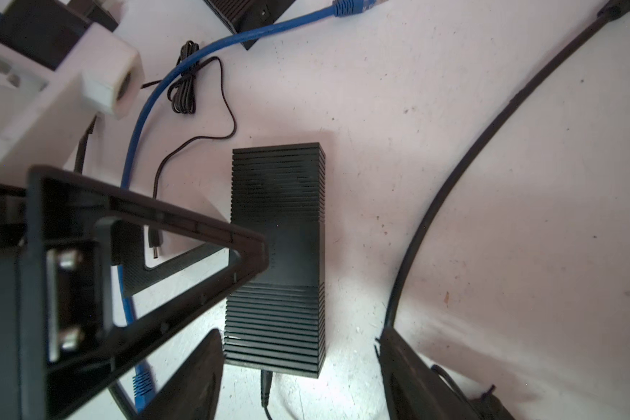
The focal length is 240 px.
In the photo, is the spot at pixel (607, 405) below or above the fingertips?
below
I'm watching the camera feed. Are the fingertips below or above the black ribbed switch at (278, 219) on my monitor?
below
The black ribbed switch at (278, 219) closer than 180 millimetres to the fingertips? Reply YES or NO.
YES
